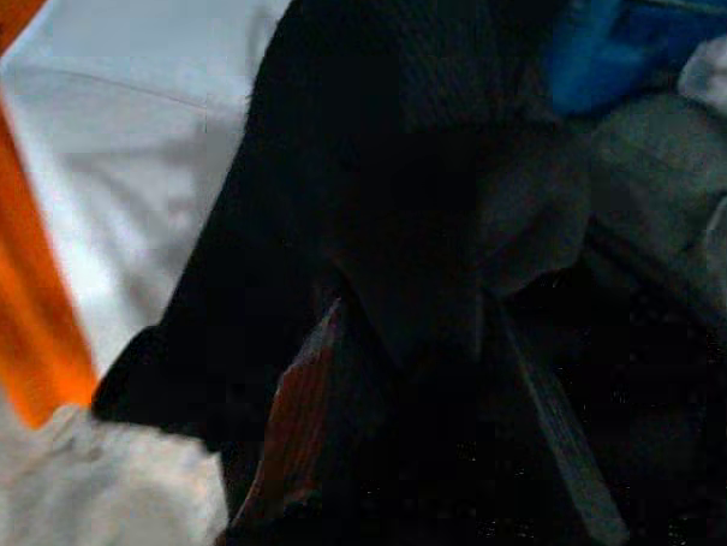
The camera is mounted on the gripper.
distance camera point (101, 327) about 45 centimeters
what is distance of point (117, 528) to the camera about 72 centimeters
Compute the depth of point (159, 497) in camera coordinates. about 75 centimeters
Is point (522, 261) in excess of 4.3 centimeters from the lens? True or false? true
